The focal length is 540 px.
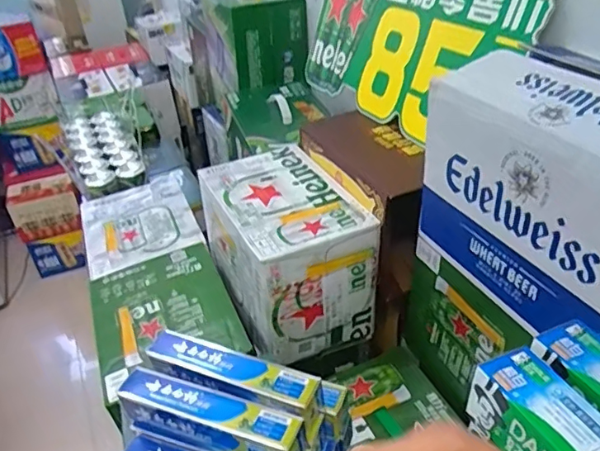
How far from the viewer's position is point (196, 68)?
1753mm

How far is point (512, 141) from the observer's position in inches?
19.32

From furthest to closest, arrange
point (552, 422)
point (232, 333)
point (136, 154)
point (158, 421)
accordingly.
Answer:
point (136, 154), point (232, 333), point (158, 421), point (552, 422)

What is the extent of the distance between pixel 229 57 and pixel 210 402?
111.7 centimetres

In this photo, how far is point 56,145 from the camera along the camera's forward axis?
7.011 ft

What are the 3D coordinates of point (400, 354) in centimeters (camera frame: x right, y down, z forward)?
(15.8, 20.3, 83.8)

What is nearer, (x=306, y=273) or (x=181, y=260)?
(x=306, y=273)

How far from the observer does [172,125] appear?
2130 mm

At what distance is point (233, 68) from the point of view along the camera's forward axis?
4.626 ft

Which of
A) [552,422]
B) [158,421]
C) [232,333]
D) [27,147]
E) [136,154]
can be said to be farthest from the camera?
[27,147]

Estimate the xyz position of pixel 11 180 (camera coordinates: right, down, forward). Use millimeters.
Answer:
(-1346, -208, 2494)

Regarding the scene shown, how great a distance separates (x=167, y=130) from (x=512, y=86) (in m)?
1.775

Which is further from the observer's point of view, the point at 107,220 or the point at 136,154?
the point at 136,154

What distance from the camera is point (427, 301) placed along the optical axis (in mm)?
740

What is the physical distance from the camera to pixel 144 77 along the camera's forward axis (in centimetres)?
211.6

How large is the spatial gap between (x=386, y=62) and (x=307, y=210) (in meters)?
0.308

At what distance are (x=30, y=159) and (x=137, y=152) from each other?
145.1 centimetres

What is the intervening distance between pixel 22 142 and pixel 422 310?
87.85 inches

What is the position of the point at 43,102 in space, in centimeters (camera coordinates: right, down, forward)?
(-107.7, -51.6, 226.4)

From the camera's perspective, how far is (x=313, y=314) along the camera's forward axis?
743 mm

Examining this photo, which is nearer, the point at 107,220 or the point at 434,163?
the point at 434,163

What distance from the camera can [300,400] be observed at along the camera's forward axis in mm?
484

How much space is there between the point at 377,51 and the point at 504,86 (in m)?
0.425
